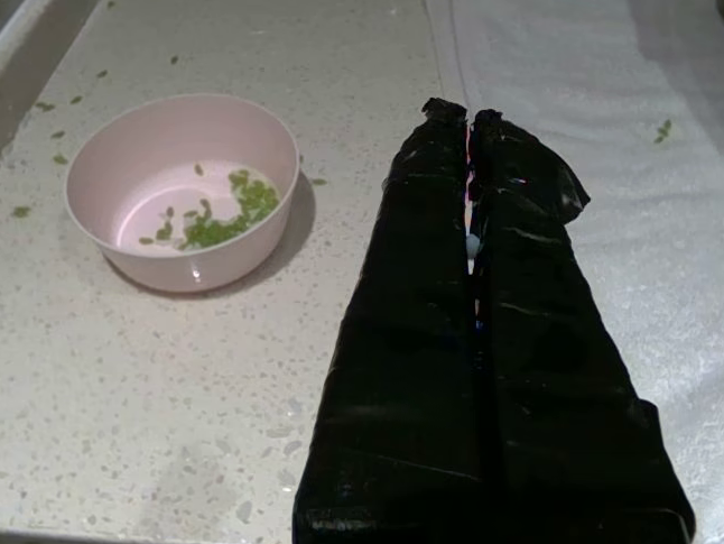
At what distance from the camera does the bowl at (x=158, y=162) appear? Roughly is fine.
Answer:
17 in
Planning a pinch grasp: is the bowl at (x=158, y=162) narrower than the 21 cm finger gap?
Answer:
yes
